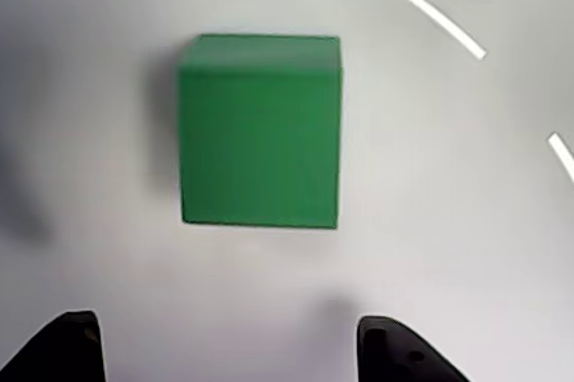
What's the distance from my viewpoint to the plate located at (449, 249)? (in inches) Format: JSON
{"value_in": 4.4}
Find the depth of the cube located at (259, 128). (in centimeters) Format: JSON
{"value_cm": 8.7}
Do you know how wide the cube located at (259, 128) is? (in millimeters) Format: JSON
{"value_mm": 20}
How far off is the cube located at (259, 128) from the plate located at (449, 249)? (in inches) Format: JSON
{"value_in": 1.7}
